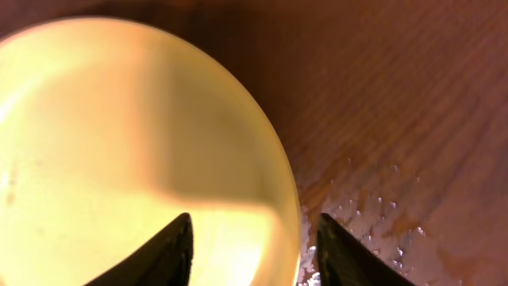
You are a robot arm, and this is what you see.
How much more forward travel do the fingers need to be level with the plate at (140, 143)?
4.9cm.
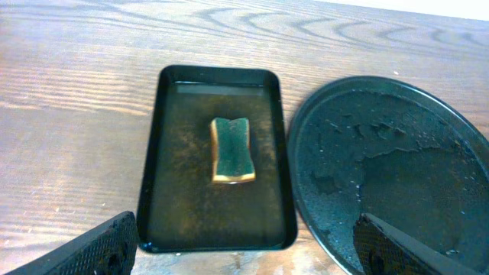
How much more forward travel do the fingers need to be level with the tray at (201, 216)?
17.1cm.
